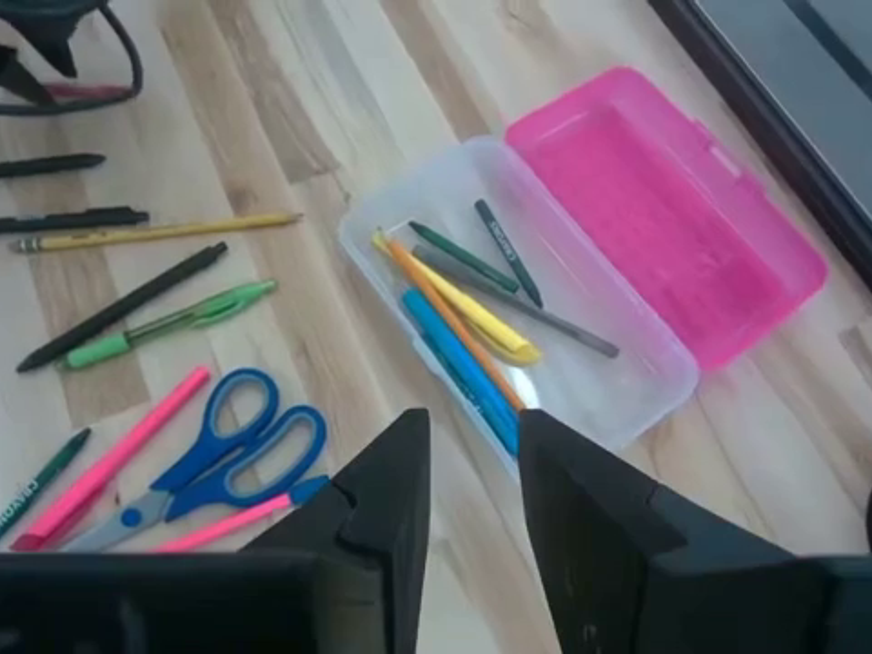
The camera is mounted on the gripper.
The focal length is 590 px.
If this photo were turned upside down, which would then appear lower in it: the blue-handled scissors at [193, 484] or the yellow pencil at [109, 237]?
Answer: The yellow pencil
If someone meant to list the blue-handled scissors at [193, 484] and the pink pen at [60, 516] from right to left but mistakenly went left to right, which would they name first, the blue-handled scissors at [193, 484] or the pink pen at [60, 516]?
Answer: The pink pen
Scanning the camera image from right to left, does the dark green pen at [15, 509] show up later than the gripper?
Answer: Yes
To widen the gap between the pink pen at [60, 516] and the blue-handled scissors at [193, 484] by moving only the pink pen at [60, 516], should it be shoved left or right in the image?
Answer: Left
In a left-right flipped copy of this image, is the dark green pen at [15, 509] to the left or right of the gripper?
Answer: Right
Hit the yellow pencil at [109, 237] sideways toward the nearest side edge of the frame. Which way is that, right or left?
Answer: Left
